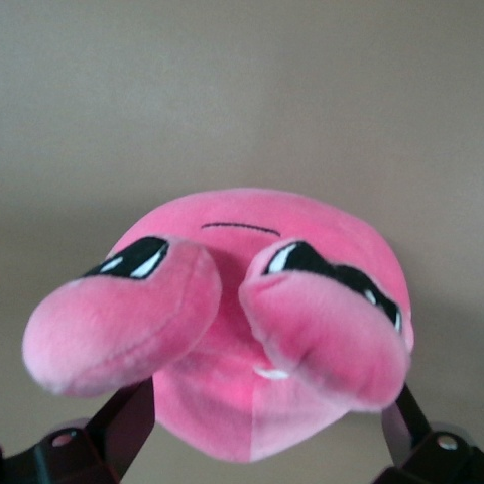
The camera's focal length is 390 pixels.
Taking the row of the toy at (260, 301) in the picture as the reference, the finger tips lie below it.
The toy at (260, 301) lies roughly 7.6 centimeters from the fingertips.
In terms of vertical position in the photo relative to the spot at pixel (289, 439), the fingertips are further up.
